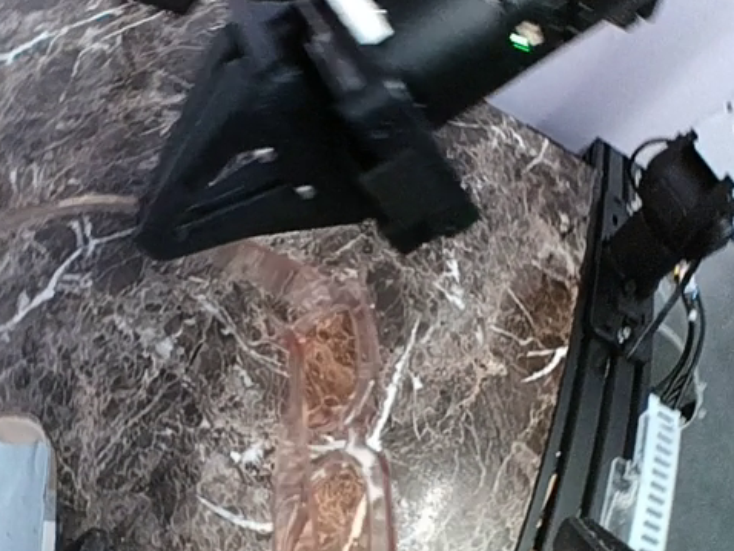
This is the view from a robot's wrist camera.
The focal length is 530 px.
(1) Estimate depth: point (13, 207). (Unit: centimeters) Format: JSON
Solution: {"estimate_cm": 30.5}
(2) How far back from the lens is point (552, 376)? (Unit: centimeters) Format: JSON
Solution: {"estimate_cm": 36.9}
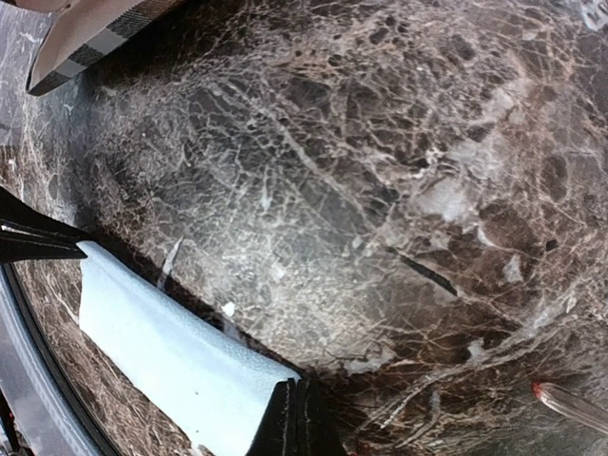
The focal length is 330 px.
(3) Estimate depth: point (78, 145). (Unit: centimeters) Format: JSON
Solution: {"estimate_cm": 14.7}
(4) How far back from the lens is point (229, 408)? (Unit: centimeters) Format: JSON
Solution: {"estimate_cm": 11.1}
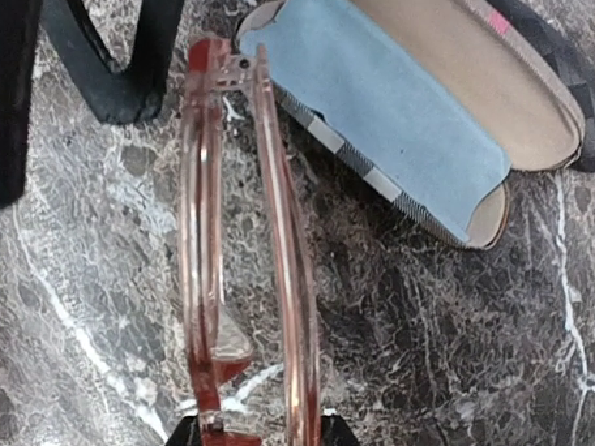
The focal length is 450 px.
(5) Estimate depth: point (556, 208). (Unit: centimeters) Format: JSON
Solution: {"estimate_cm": 23.8}
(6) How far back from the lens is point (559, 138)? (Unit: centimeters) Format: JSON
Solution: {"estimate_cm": 17.9}
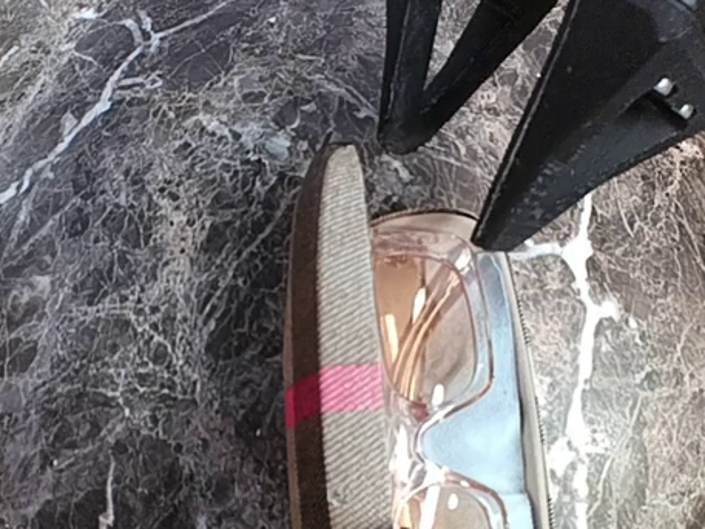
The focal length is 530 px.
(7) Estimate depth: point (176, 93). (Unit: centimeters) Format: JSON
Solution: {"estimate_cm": 21.7}
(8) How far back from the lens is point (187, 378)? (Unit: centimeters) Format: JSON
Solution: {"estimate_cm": 17.3}
